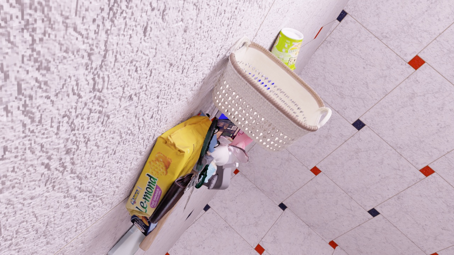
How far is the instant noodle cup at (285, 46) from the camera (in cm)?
100.4
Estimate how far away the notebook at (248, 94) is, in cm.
100.0
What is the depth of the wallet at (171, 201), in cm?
69.5
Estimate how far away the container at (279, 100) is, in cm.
71.9
